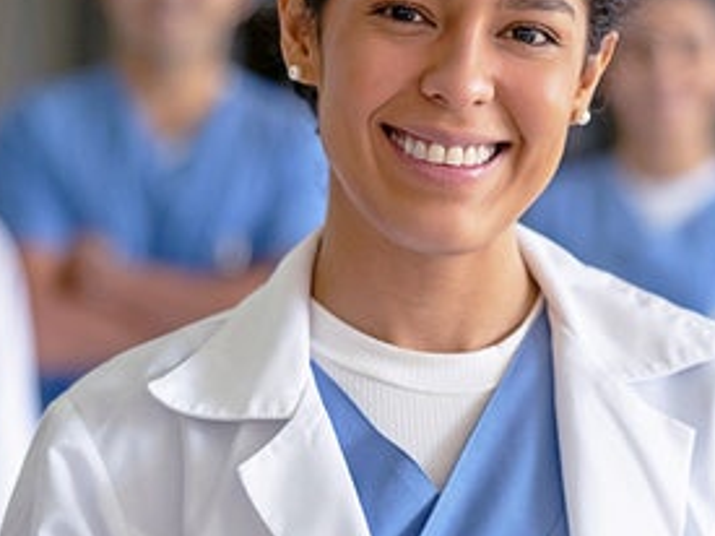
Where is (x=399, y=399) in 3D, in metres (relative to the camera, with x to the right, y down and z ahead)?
(0.02, 0.07, 1.67)

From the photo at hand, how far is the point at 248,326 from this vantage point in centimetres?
167

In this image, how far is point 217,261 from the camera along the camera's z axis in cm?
391

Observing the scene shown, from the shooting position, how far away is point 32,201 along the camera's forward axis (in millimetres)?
4022

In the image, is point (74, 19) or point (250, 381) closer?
point (250, 381)

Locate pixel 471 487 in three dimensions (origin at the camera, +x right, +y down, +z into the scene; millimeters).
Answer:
(62, 119, 1625)

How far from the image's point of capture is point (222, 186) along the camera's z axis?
12.8 feet

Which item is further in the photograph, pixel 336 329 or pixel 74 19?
pixel 74 19

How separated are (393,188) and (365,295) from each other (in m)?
0.10

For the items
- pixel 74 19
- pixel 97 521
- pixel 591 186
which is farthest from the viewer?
pixel 74 19

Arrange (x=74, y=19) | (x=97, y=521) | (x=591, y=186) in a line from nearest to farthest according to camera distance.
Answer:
(x=97, y=521)
(x=591, y=186)
(x=74, y=19)

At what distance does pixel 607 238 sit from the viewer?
4.62 m

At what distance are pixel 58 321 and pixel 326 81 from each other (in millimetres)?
2306

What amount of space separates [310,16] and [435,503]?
0.28m

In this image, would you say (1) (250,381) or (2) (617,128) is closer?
(1) (250,381)

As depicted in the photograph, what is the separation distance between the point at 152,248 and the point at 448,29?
240cm

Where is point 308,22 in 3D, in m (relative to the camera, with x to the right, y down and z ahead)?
(-0.03, -0.14, 1.68)

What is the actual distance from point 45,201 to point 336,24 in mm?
2436

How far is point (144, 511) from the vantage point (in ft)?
5.26

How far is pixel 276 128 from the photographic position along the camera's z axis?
393 centimetres

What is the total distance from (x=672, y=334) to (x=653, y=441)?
0.27 feet

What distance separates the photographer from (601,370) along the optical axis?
1661 millimetres

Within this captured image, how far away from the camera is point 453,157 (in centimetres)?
158
